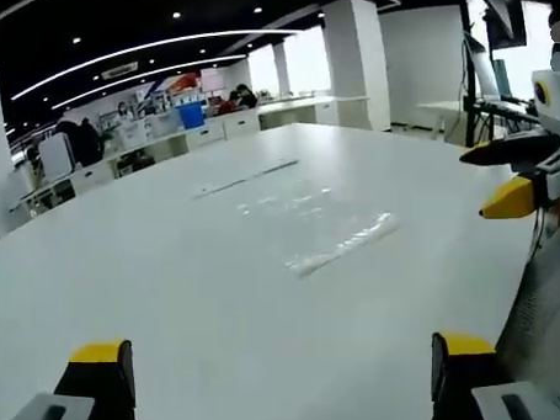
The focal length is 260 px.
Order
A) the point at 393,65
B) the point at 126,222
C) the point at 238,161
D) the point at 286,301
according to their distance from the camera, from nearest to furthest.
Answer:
the point at 286,301
the point at 126,222
the point at 238,161
the point at 393,65

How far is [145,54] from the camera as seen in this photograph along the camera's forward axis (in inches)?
185.24

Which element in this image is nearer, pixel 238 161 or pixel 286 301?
pixel 286 301

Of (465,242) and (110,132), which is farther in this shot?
(110,132)

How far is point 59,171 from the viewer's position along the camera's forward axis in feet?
5.346

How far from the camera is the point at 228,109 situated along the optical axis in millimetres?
4123

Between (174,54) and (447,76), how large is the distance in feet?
20.690

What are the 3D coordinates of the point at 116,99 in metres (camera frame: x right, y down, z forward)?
(-4.189, -2.895, 5.299)

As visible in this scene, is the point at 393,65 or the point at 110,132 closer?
the point at 110,132

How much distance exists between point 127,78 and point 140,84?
0.462 metres

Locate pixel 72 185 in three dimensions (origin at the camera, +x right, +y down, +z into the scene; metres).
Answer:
(-1.785, -0.232, 1.707)

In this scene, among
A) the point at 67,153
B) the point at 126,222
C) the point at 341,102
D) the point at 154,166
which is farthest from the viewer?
the point at 341,102

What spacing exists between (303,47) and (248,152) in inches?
220.90

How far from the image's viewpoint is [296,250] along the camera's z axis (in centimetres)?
33.4

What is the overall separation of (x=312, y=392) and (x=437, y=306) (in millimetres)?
144

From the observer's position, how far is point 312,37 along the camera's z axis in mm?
4842

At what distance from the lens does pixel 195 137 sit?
7.684 feet

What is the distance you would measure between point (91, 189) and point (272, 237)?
2.166 m

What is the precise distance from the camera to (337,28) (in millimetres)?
4008

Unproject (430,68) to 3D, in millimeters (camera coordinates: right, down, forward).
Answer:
(2755, -2631, 3691)

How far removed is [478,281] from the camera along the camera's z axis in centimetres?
21.7

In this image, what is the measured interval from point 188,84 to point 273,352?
6.975 m

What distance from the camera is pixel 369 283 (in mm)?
256
